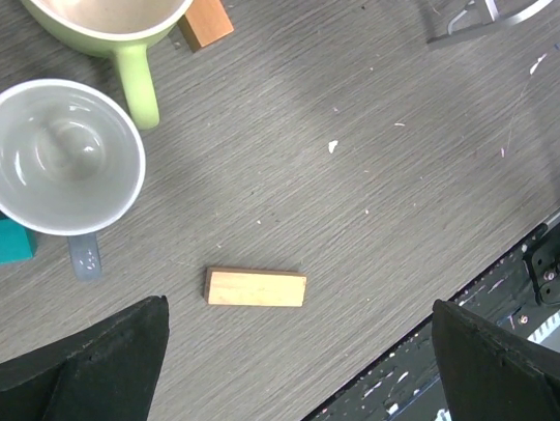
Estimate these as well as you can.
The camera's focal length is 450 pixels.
Operator: I want to add a text label beside the white mug on its side facing the gripper. Should it go to the left or right of the white mug?
Robot: Right
Operator: If the photo were rotated 180 degrees, would the white mug be to the right or left of the wooden block at (256,287)?
Robot: Right
